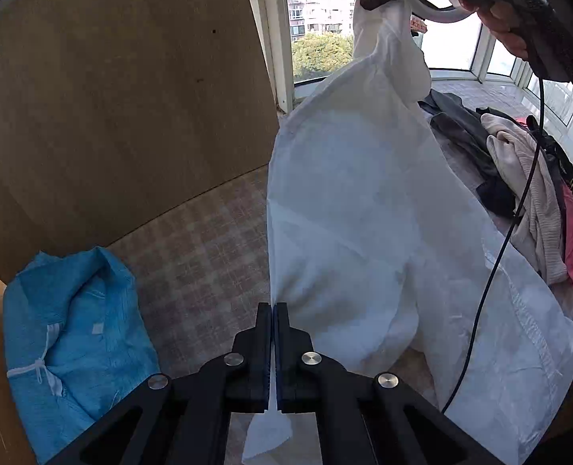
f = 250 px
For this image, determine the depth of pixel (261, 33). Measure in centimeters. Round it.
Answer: 31 centimeters
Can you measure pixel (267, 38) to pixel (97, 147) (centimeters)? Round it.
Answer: 31 centimeters
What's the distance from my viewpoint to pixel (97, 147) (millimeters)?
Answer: 223 millimeters
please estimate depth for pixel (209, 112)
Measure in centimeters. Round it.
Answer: 27 centimeters
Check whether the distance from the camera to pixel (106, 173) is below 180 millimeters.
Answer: no
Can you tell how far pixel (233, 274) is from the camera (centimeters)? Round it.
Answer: 27 centimeters
